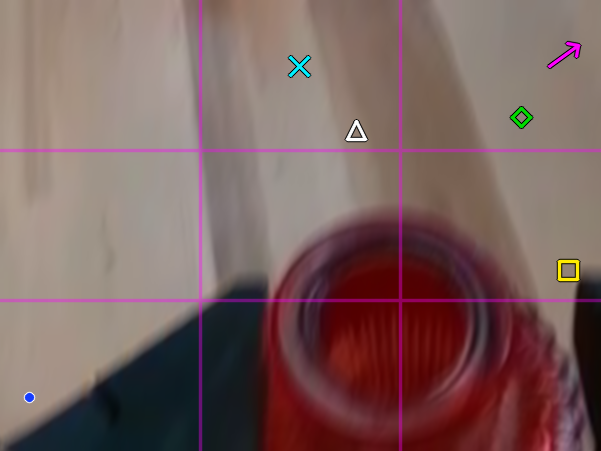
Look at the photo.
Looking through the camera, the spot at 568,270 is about 9.4 inches away.
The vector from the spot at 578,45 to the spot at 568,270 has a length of 3.4 inches.
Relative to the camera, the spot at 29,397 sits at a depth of 9.4 inches.
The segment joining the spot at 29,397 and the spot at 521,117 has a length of 6.6 inches.
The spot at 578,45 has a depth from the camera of 10.9 inches.
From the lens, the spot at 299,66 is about 11.3 inches away.
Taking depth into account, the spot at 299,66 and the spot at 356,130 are 1.3 inches apart.
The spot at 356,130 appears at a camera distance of 10.6 inches.
